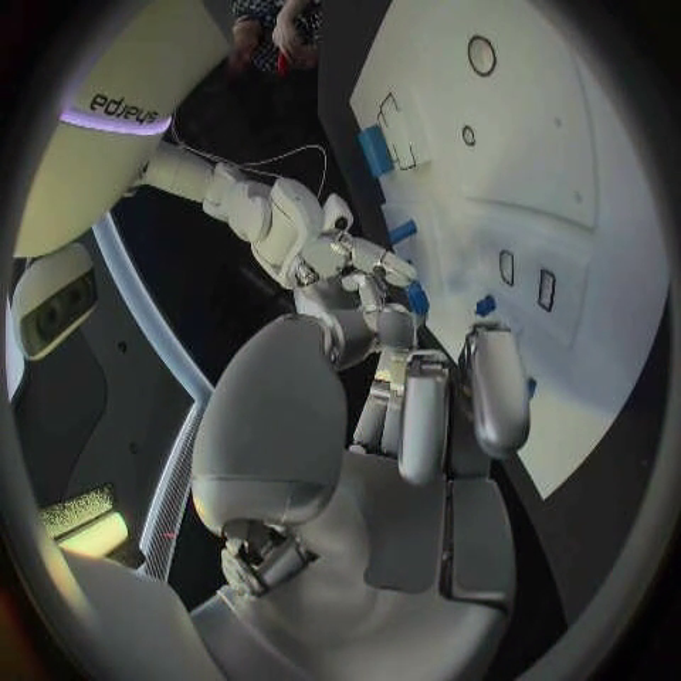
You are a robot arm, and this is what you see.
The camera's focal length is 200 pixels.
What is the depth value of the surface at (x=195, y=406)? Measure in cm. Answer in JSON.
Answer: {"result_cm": 132.0}
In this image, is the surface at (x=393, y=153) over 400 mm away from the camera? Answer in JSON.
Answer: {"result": false}
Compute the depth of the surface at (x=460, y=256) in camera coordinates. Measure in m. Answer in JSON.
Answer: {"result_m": 0.172}
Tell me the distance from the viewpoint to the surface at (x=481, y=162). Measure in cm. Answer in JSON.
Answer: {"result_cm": 8.7}
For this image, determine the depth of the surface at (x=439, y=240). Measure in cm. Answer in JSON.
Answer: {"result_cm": 20.0}
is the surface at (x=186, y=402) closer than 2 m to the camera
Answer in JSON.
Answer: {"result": true}
